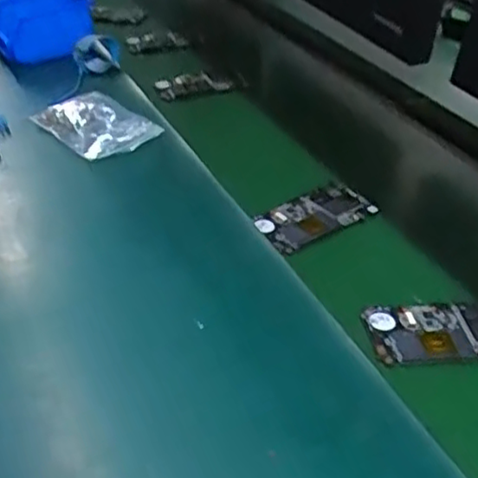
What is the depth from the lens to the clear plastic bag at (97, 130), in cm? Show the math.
Edges: (30, 118), (164, 130)
Physical span parallel to the image plane ≈ 15.9 cm
Span in the image = sqrt((164 - 30)^2 + (130 - 118)^2) = 135 px
Focal length ≈ 650 px
Distance from the camera = focal length * physical span / span in the image = 650 * 15.9 / 135 = 76.6 cm
